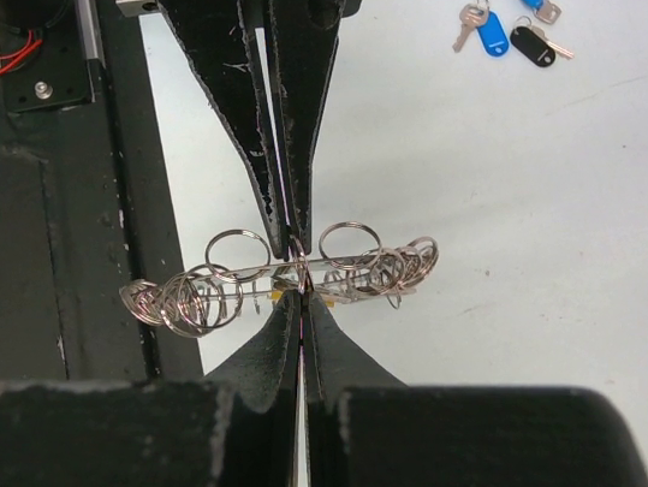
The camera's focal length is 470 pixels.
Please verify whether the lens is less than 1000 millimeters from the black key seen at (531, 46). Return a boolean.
true
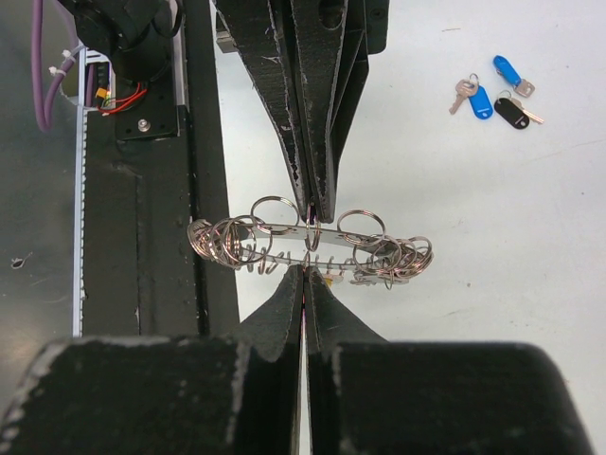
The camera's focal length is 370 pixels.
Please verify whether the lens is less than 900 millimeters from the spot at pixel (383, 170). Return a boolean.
true
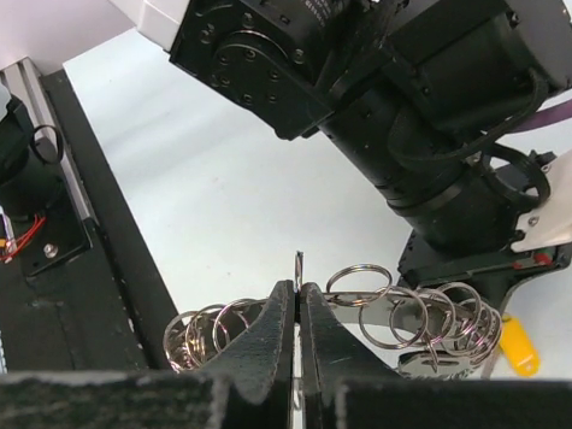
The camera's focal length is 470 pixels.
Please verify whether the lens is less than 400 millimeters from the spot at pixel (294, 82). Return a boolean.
true
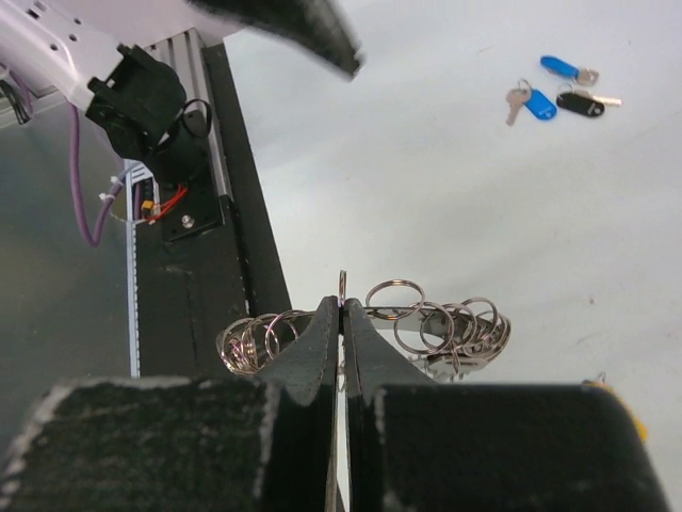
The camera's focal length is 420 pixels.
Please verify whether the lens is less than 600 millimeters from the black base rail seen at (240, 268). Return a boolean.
true
